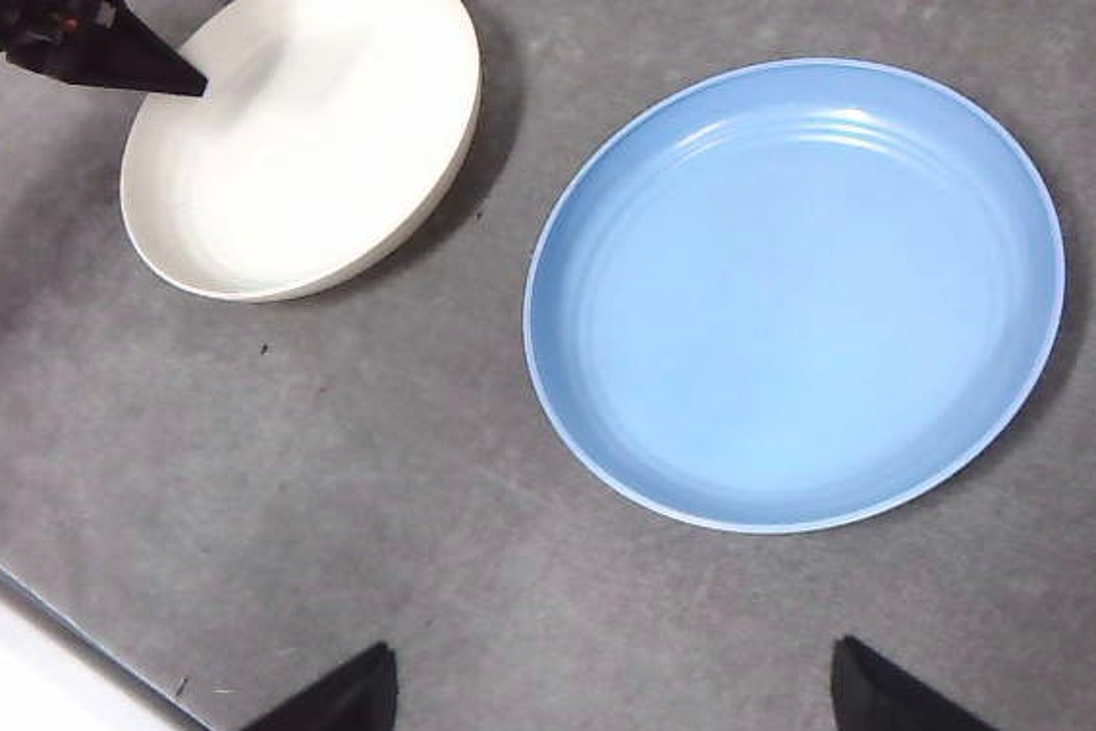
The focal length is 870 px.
What is the true 3D distance from the round matte cream white plate at pixel (271, 188) to the blue plate at pixel (794, 294)?
approximately 268 millimetres
420 millimetres wide hole, the blue plate at pixel (794, 294) pass or not
yep
So how far away from us is the round matte cream white plate at pixel (271, 188) in this picture?
approximately 437 millimetres
